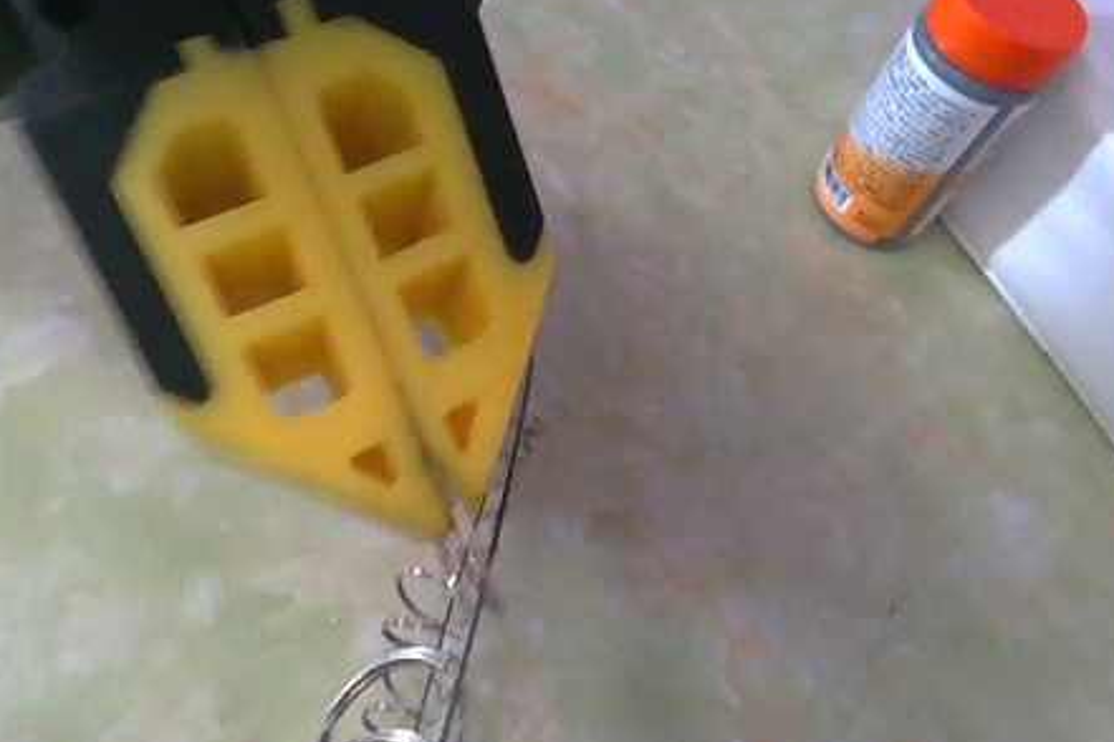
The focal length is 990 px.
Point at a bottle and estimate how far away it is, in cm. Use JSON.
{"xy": [999, 26], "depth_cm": 32.6}
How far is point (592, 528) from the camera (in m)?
0.329
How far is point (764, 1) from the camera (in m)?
0.487
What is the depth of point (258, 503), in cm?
31.0
